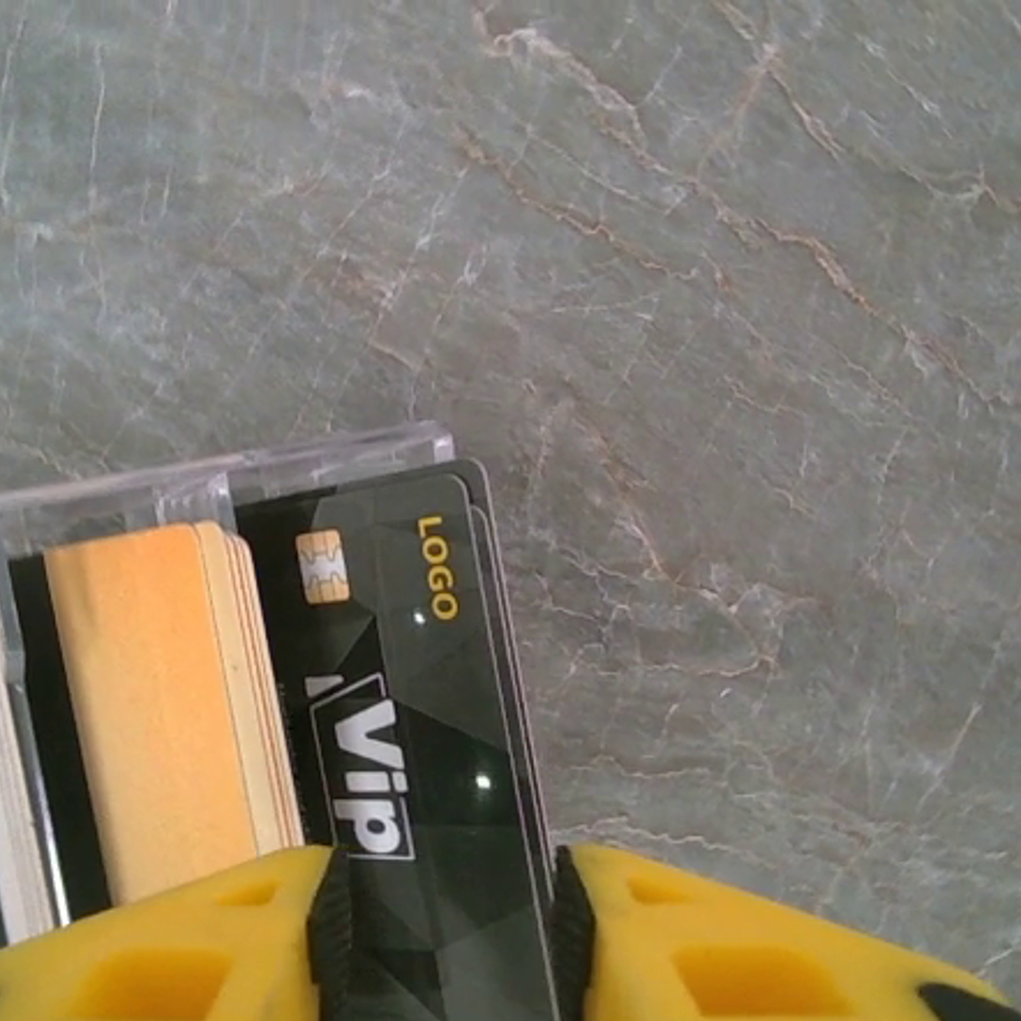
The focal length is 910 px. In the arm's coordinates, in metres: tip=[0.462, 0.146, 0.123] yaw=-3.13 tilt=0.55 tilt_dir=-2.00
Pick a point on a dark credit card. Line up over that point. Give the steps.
Dark credit card: pixel (412, 774)
Going straight down, the gripper lands at: (378, 789)
Error right in the image ≈ 0.005 m
Error up in the image ≈ 0.003 m
Image right, in the arm's axes = (cos(yaw), sin(yaw)) = (cos(-3.13), sin(-3.13)) = (-1.000, -0.012)
Image up, in the arm's axes = (-sin(yaw), cos(yaw)) = (0.012, -1.000)
Move = error right · image right + error up · image up = 0.005 · (-1.000, -0.012) + 0.003 · (0.012, -1.000) = (-0.005, -0.003) m
New position = tip + move = (0.462, 0.146) + (-0.005, -0.003) = (0.457, 0.143) m
Length of the move = √((-0.005)² + (-0.003)²) = 0.006 m
Already lined up (within 0.02 m)? 0.006 < 0.02, so yes
